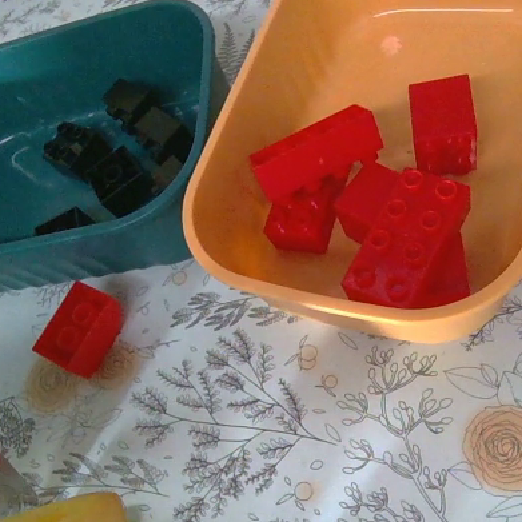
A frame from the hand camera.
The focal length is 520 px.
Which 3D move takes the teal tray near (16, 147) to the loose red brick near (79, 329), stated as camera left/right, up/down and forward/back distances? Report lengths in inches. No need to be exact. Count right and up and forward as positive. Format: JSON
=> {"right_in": 4, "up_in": -5, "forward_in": -4}
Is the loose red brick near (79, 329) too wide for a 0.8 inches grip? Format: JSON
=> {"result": true}
